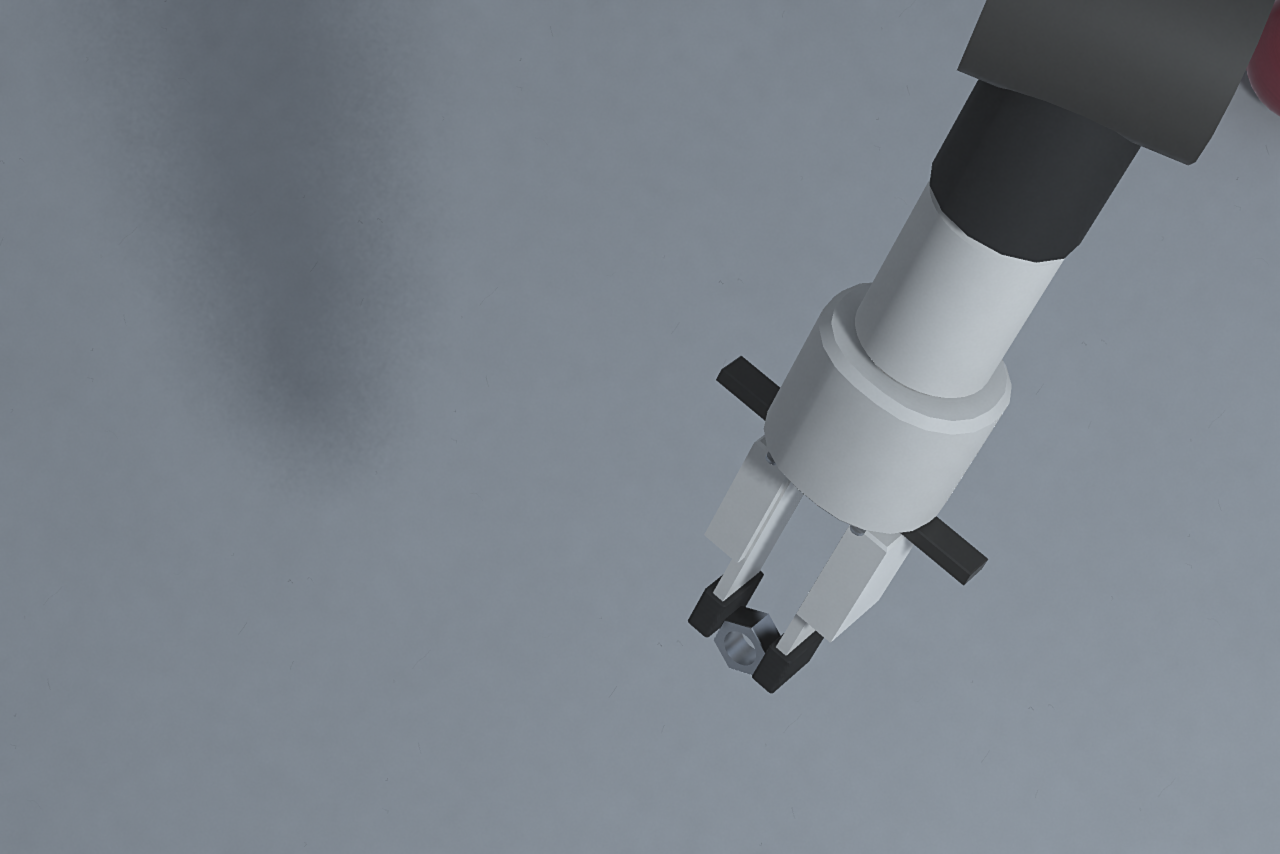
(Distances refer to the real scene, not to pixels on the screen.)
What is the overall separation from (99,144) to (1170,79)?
709 millimetres

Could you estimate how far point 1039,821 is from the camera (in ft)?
3.793

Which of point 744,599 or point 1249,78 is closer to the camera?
point 744,599

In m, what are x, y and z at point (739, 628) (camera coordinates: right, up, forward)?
(0.033, -0.067, 0.824)

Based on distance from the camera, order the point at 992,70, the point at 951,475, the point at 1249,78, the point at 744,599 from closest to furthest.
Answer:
1. the point at 992,70
2. the point at 951,475
3. the point at 744,599
4. the point at 1249,78

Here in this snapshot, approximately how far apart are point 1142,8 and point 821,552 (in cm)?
58.3

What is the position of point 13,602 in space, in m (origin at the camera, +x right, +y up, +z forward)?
(-0.296, -0.083, 1.171)

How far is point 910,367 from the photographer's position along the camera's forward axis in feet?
2.337

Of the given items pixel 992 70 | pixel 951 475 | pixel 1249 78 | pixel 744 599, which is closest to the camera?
pixel 992 70

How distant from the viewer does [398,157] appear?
3.957 feet

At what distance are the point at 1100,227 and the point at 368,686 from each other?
416 millimetres

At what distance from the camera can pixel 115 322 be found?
1193 millimetres

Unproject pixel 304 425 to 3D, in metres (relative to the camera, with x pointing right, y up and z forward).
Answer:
(-0.161, 0.001, 1.185)

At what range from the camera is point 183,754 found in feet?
3.804

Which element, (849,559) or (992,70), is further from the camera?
(849,559)

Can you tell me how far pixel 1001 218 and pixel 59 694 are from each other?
2.112 ft

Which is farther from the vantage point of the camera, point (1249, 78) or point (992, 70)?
point (1249, 78)

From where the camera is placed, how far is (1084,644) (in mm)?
1169

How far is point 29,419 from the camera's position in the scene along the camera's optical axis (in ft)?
3.887

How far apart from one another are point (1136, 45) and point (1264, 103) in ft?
1.956

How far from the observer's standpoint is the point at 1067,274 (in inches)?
47.16

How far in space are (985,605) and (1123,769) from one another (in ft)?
0.326

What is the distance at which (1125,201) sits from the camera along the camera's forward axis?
1.204 meters
